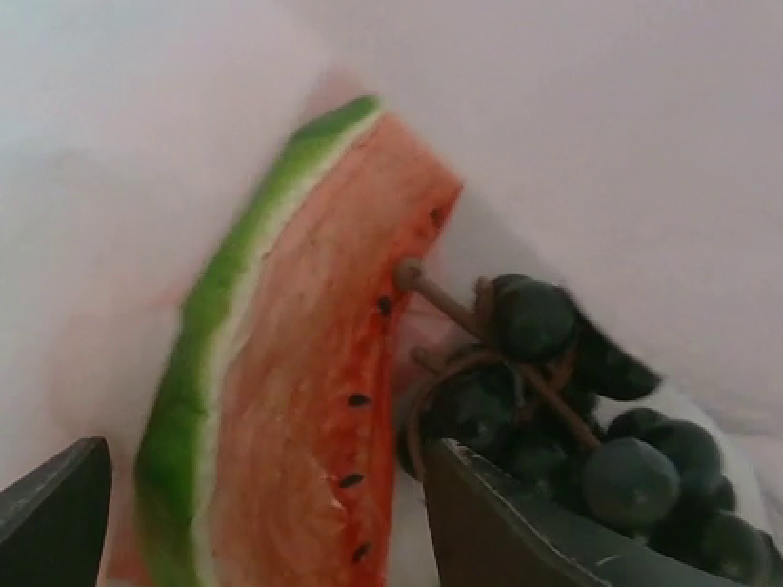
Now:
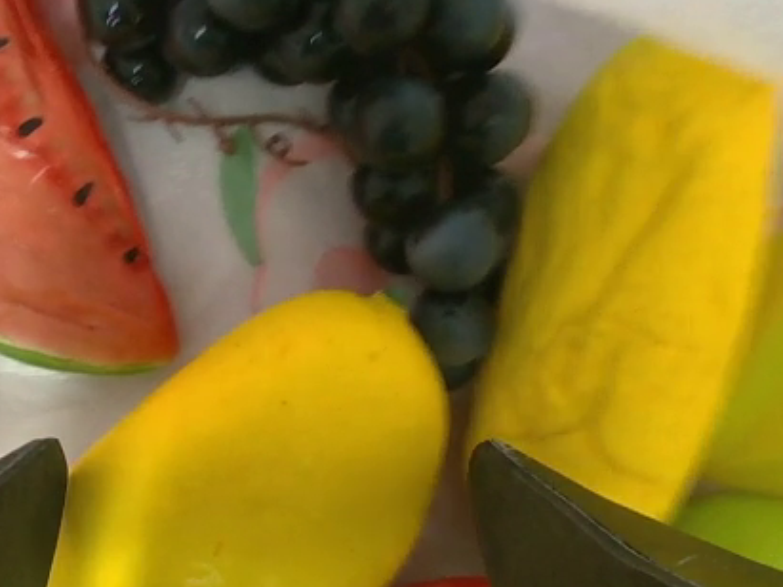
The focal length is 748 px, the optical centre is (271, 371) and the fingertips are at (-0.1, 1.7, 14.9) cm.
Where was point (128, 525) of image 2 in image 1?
out of view
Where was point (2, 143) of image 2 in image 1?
[328, 491]
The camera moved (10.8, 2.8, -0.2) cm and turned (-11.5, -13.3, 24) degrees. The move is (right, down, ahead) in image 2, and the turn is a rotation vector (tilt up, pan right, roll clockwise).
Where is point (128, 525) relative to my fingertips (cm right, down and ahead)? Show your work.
In image 1: out of view, so can't triangulate
Depth by eye ≈ 13.4 cm
Right of the camera = (x − centre x) × depth ÷ focal length = (128 − 271) × 13.4 ÷ 748 = -2.6 cm
Down from the camera = (y − centre y) × depth ÷ focal length = (525 − 371) × 13.4 ÷ 748 = 2.8 cm
From the fingertips = (right, down, depth) − fingertips = (-2.6, 2.8, 13.4) − (-0.1, 1.7, 14.9) = (-2.5, 1.1, -1.5) cm
If I closed now, would that point be between the fingertips? maybe
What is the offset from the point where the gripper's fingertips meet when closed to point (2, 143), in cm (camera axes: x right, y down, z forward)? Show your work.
In image 1: (328, 491)
Lens distortion: small
Without the rotation = (328, 491) rotated by (11.5, 13.3, -24) degrees = (518, 274)
Disparity in x = 518 − 2 = 516 px
Pixels from centre = 518 − 271 = 247 px
Depth = (focal length × move right − pixels from centre × move ahead) ÷ disparity = (748 × 10.8 − 247 × (-0.2)) ÷ 516 = (8078.4 − (-49.4)) ÷ 516 = 8127.8 ÷ 516 = 15.8 cm
Right of the camera = (x − centre x) × depth ÷ focal length = (2 − 271) × 15.8 ÷ 748 = -5.7 cm
Down from the camera = (y − centre y) × depth ÷ focal length = (143 − 371) × 15.8 ÷ 748 = -4.8 cm
From the fingertips = (right, down, depth) − fingertips = (-5.7, -4.8, 15.8) − (-0.1, 1.7, 14.9) = (-5.6, -6.5, 0.9) cm
If I closed now, would that point be between the fingertips? no
